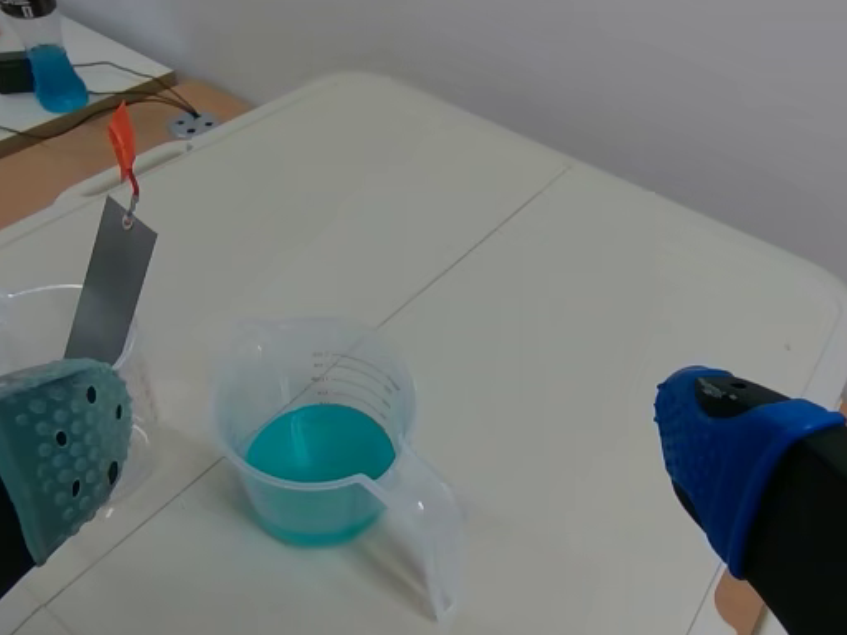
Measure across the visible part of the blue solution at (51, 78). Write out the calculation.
Physical size ≈ 5.6 cm
Edge pixels: (34, 82), (75, 74)
Apparent size = √((75 − 34)² + (82 − 74)²) = 42 px
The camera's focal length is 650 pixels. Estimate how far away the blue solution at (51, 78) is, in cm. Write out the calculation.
Depth = focal length × physical size ÷ apparent size = 650 × 5.6 ÷ 42 = 86.7 cm
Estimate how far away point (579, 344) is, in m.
0.449
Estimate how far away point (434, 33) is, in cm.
75.6
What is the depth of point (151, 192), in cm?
50.9
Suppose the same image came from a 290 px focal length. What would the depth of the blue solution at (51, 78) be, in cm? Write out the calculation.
Depth = focal length × physical size ÷ apparent size = 290 × 5.6 ÷ 42 = 38.7 cm
